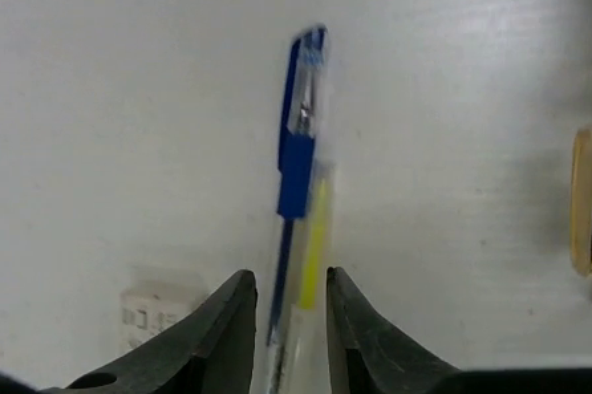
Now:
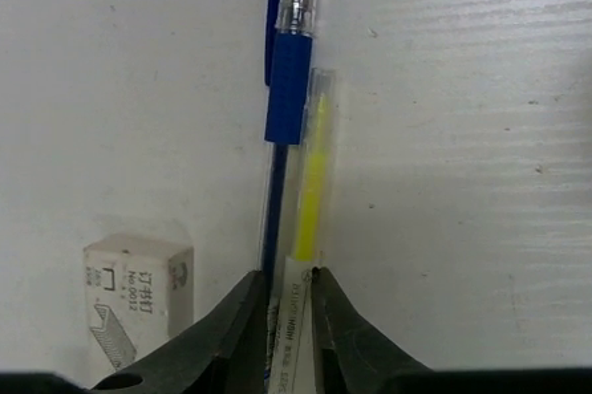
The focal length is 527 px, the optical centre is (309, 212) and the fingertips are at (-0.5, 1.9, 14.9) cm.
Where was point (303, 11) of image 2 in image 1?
[309, 116]
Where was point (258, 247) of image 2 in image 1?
[268, 297]
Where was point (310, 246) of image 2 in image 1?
[311, 296]
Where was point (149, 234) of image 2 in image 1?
[176, 283]
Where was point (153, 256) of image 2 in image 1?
[179, 302]
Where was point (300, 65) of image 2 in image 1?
[306, 157]
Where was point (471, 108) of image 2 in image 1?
[433, 194]
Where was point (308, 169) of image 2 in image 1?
[310, 236]
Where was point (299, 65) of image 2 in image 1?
[305, 157]
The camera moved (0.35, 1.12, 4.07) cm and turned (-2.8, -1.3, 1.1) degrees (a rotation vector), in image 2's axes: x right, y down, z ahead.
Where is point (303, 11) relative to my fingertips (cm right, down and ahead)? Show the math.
In image 1: (309, 116)
Lens distortion: small
With the camera's turn undone = (309, 116) rotated by (2.8, 1.3, -1.1) degrees = (319, 89)
Disparity in y = 89 - 11 = 78 px
Pixels from centre = 89 - 212 = -123 px
Depth = (focal length × move down - pixels from centre × move ahead) / disparity = (527 × 1.12 - (-123) × 4.07) / 78 = (590.24 - (-500.61)) / 78 = 1090.85 / 78 = 14.0 cm
Right of the camera = (x - centre x) × depth / focal length = (303 - 309) × 14.0 / 527 = -0.2 cm
Down from the camera = (y - centre y) × depth / focal length = (11 - 212) × 14.0 / 527 = -5.3 cm
Offset = (right, down, depth) - fingertips = (-0.2, -5.3, 14.0) - (-0.5, 1.9, 14.9) = (0.3, -7.2, -0.9) cm
Would the fingertips close on that exact spot? no
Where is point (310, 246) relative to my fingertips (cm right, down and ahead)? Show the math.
In image 1: (311, 296)
Lens distortion: small
With the camera's turn undone = (311, 296) rotated by (2.8, 1.3, -1.1) degrees = (324, 270)
Disparity in y = 270 - 246 = 24 px
Pixels from centre = 270 - 212 = 58 px
Depth = (focal length × move down - pixels from centre × move ahead) / disparity = (527 × 1.12 - 58 × 4.07) / 24 = (590.24 - 236.06) / 24 = 354.18 / 24 = 14.8 cm
Right of the camera = (x - centre x) × depth / focal length = (310 - 309) × 14.8 / 527 = 0.0 cm
Down from the camera = (y - centre y) × depth / focal length = (246 - 212) × 14.8 / 527 = 1.0 cm
Offset = (right, down, depth) - fingertips = (0.0, 1.0, 14.8) - (-0.5, 1.9, 14.9) = (0.5, -0.9, -0.1) cm
Would the fingertips close on that exact spot? maybe
